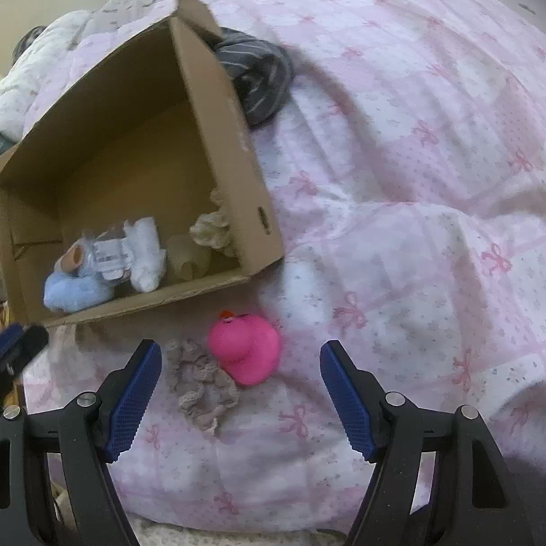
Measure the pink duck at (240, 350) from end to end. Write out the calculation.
Physical size ≈ 4.5 cm
Edge pixels: (222, 369), (269, 322)
Size in the image = √((269 − 222)² + (369 − 322)²) = 66 px
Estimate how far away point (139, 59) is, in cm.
15.0
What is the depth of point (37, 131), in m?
0.178
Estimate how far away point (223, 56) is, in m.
0.212
